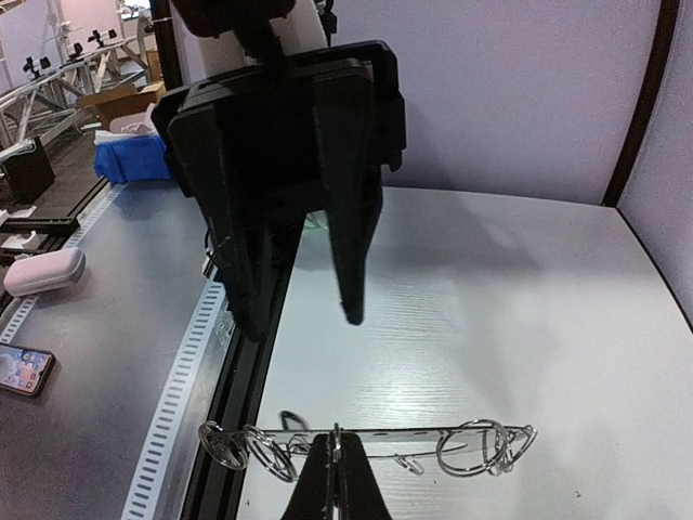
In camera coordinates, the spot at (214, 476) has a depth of 0.337 metres.
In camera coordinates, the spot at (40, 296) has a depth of 0.522 metres.
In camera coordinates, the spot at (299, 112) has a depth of 0.126 metres.
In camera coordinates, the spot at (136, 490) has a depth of 0.313 metres.
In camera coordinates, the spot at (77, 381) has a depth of 0.407 metres.
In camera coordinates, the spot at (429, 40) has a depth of 0.581 metres.
